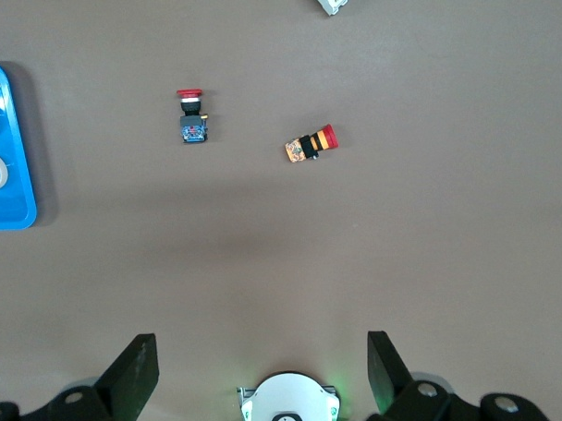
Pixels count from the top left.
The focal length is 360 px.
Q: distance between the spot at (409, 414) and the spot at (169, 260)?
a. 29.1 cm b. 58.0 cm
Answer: b
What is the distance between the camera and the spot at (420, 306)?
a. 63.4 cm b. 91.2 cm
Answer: a
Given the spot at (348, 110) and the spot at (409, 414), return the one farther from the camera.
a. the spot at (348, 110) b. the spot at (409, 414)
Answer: a
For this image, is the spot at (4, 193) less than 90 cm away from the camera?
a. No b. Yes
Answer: b
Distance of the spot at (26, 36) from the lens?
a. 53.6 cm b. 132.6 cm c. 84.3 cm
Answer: a
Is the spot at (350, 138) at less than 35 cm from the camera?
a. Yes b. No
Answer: b
